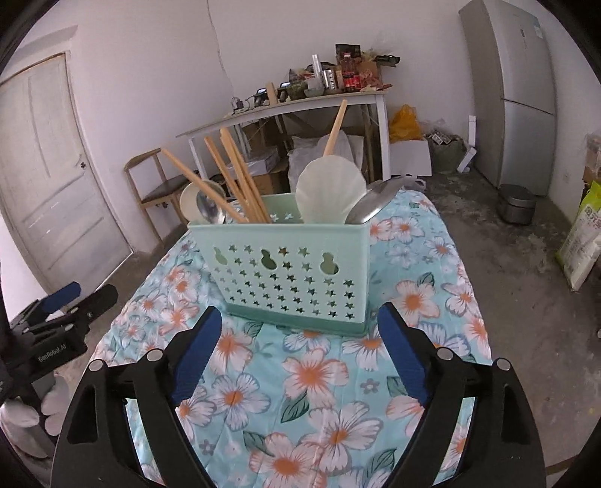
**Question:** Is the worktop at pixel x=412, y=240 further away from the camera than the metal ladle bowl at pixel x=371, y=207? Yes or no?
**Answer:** yes

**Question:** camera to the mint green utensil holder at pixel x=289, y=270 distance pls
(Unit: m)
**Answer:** approximately 0.209 m

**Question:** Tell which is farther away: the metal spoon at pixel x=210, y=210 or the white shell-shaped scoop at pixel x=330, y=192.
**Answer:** the metal spoon

